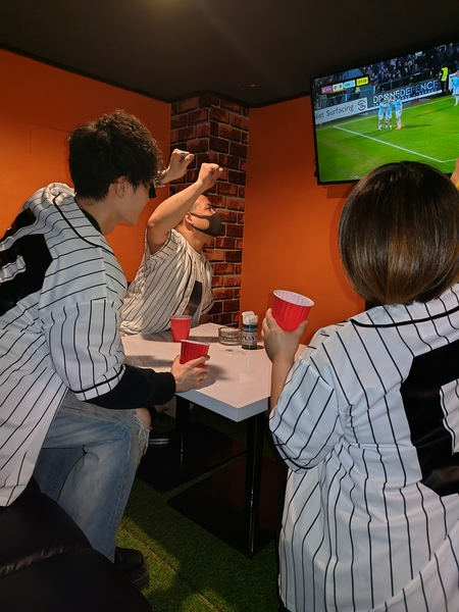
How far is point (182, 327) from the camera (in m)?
1.91
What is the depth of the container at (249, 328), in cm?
190.9
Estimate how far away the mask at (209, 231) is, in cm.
184.0
